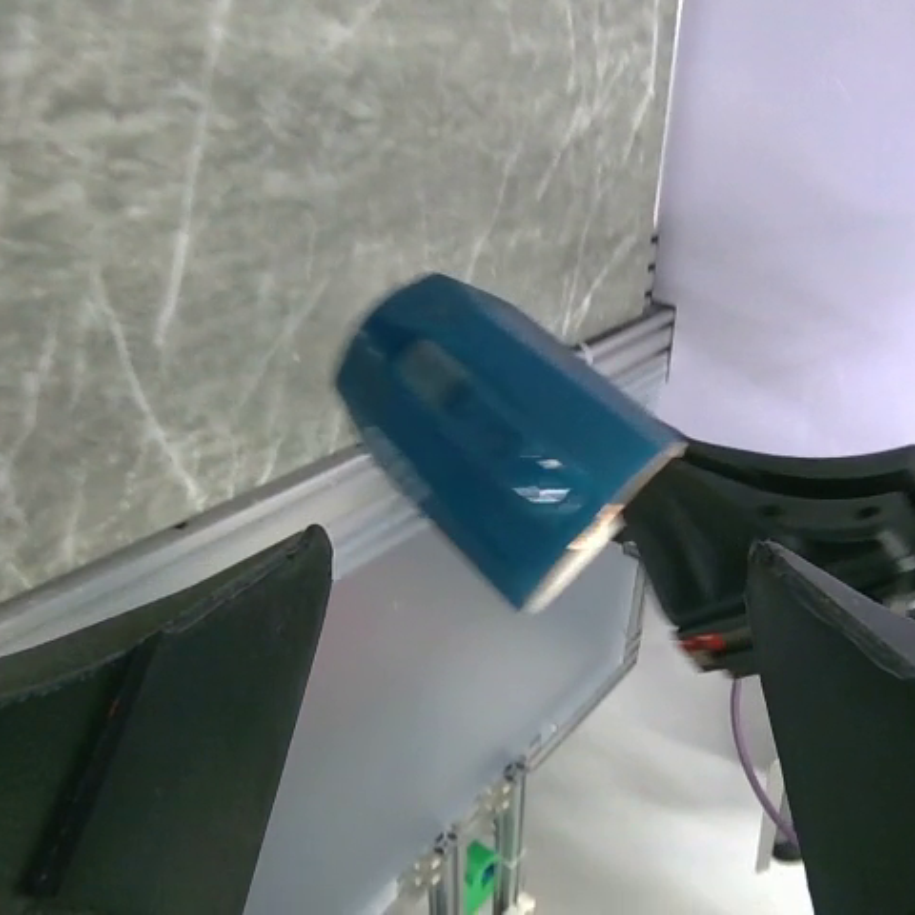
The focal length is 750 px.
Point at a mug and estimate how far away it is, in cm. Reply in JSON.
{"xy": [504, 435], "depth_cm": 22.7}
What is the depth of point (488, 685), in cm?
78.8
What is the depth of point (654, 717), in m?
1.250
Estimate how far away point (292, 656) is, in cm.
13.0
